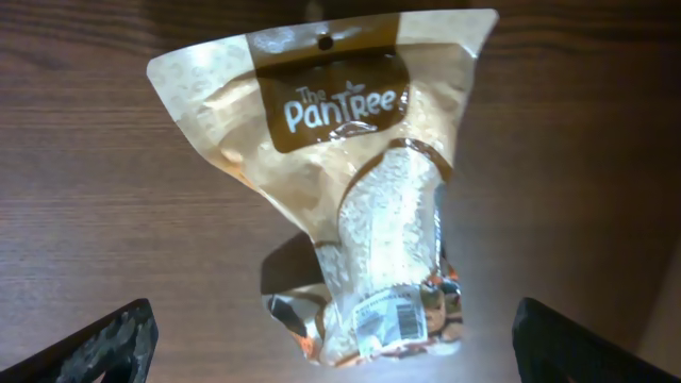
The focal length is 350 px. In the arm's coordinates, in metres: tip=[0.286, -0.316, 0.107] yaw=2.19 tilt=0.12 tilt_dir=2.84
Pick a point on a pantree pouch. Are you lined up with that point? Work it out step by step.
Pantree pouch: pixel (351, 202)
Where the gripper would land: (323, 208)
Error right in the image ≈ 0.014 m
Error up in the image ≈ 0.000 m
Image right, in the arm's axes = (cos(yaw), sin(yaw)) = (cos(2.19), sin(2.19)) = (-0.580, 0.814)
Image up, in the arm's axes = (-sin(yaw), cos(yaw)) = (-0.814, -0.580)
Move = error right × image right + error up × image up = 0.014 × (-0.580, 0.814) + 0.000 × (-0.814, -0.580) = (-0.008, 0.011) m
New position = tip + move = (0.286, -0.316) + (-0.008, 0.011) = (0.278, -0.305) m
Distance to move = √((-0.008)² + 0.011²) = 0.014 m
Lined up (within 0.02 m)? 0.014 < 0.02, so yes
